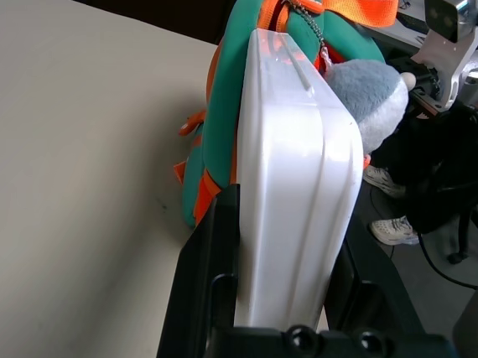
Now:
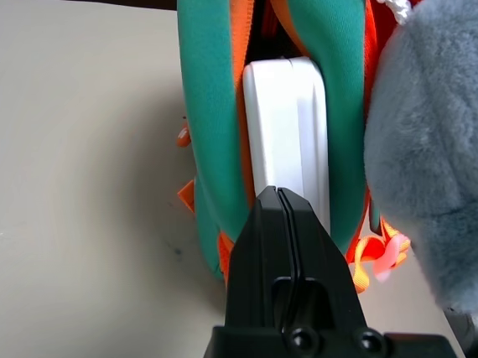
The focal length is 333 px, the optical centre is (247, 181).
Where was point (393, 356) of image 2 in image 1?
on the gripper
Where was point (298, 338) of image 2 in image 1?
on the gripper
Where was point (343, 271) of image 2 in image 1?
on the gripper
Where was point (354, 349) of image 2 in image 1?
on the gripper
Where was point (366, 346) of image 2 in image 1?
on the gripper
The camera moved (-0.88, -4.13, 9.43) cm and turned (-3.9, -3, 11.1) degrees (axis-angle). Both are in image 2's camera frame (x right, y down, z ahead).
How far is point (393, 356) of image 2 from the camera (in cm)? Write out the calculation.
Same point in image 1: it moves with the camera, so can't triangulate
Estimated depth ≈ 6.0 cm
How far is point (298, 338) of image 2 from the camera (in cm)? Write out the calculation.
Same point in image 1: it moves with the camera, so can't triangulate
Estimated depth ≈ 6.3 cm
